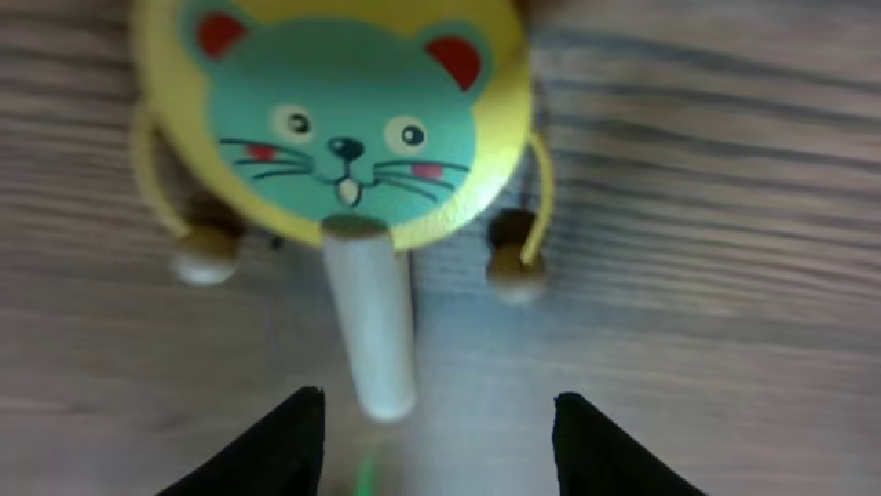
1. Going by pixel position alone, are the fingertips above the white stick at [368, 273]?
no
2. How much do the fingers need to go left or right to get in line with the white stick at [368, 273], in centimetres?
left: 1.2
